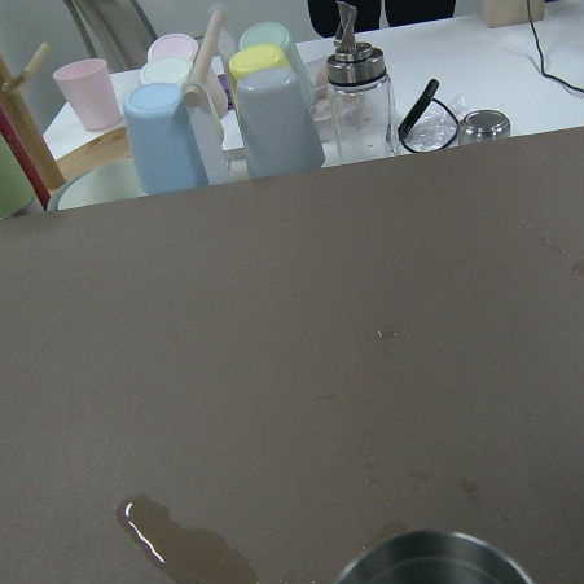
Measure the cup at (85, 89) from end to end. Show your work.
True size: about 10.0 cm
Edges: (76, 61), (99, 129)
Size in the image = sqrt((99 - 76)^2 + (129 - 61)^2) = 72 px
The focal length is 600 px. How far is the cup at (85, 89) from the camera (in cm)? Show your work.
Depth = focal length * true size / size in the image = 600 * 10.0 / 72 = 83.3 cm
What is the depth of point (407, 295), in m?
0.38
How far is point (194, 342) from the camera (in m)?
0.37
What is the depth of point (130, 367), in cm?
35.7
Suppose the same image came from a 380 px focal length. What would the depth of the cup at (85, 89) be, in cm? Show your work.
Depth = focal length * true size / size in the image = 380 * 10.0 / 72 = 52.8 cm
